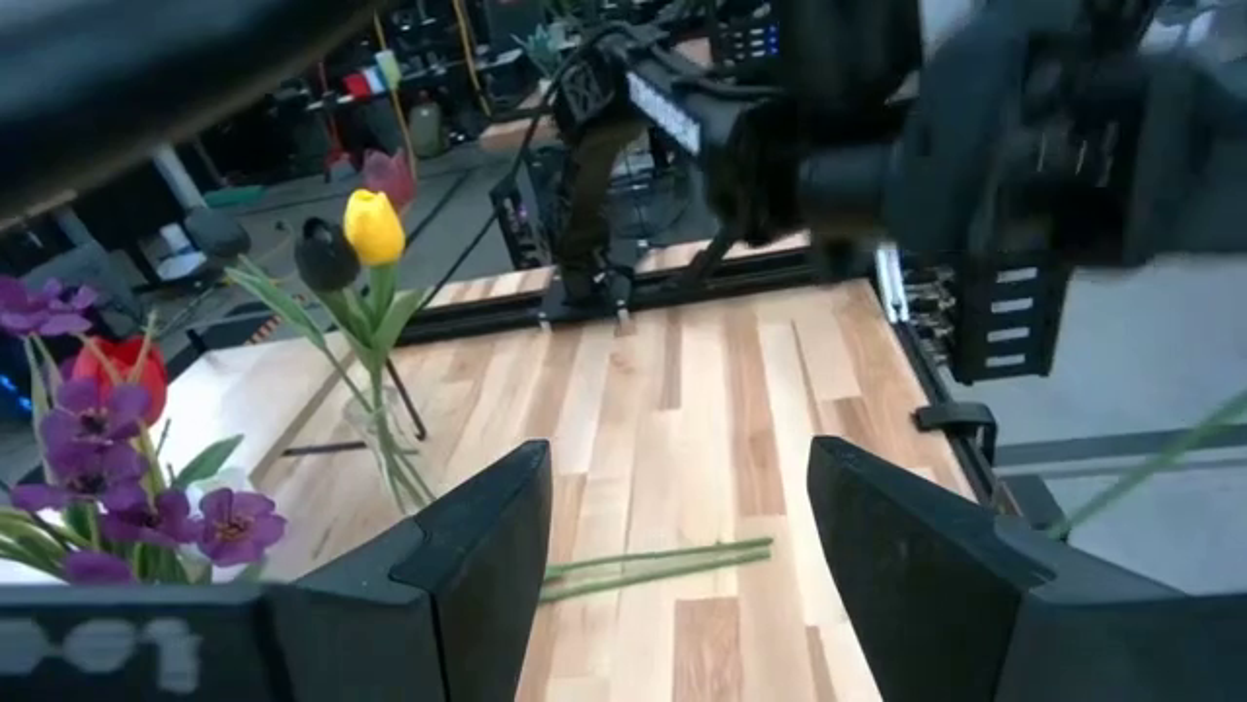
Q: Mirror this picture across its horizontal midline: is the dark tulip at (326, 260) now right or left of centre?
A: Left.
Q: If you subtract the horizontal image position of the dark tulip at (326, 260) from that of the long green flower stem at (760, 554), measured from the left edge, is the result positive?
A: Yes.
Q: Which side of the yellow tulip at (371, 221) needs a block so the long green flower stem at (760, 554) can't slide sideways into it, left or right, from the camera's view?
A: Right.
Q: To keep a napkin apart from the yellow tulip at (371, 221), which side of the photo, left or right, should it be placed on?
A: Right.
